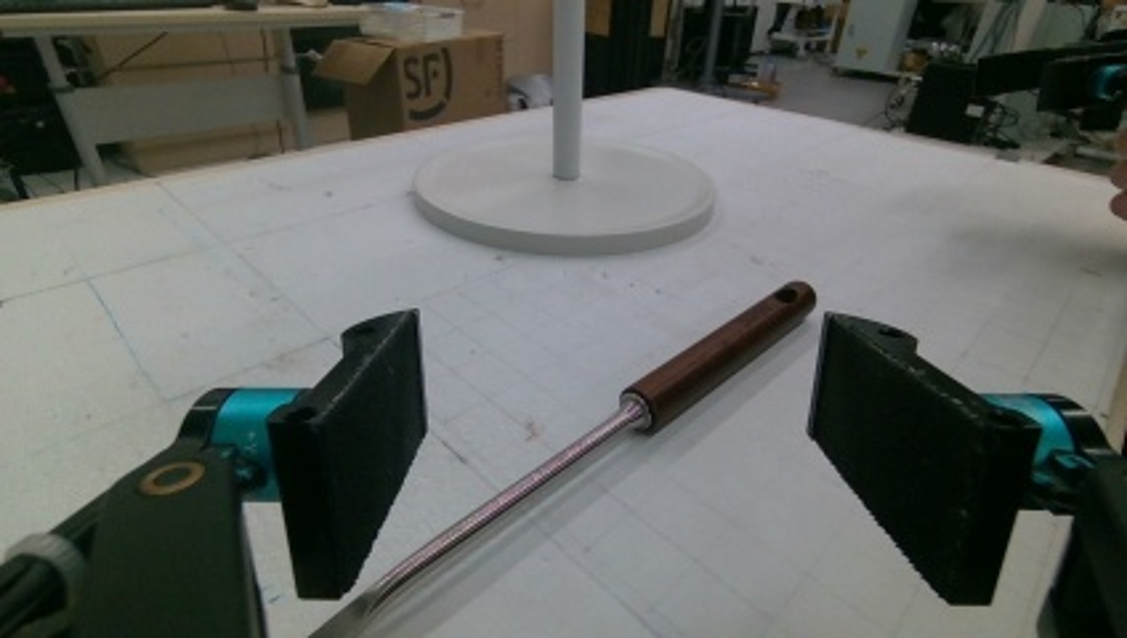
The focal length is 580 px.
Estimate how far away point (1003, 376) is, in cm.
25.1
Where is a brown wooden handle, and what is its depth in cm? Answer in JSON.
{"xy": [673, 386], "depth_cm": 21.1}
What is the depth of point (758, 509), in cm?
18.4
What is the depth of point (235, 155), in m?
2.422
